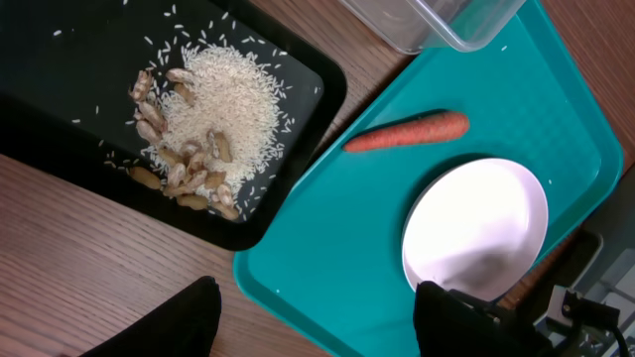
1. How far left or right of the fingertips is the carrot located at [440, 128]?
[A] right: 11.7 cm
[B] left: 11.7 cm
[A]
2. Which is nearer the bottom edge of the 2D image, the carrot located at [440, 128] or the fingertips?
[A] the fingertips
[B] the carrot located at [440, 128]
[A]
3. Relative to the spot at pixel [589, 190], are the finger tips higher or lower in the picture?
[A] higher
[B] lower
[B]
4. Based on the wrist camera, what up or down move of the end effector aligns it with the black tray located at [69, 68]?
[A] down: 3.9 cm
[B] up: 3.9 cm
[B]
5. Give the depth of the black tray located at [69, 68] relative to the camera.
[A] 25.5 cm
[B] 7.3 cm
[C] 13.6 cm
[A]
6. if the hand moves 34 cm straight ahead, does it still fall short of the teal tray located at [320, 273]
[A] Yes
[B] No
[B]
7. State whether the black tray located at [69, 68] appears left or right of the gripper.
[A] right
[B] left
[B]
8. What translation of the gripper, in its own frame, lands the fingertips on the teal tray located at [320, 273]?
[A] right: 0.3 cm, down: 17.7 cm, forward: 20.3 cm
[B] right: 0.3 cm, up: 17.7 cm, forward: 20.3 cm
[A]
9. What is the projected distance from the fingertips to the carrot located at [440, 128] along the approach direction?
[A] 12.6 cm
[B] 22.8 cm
[B]
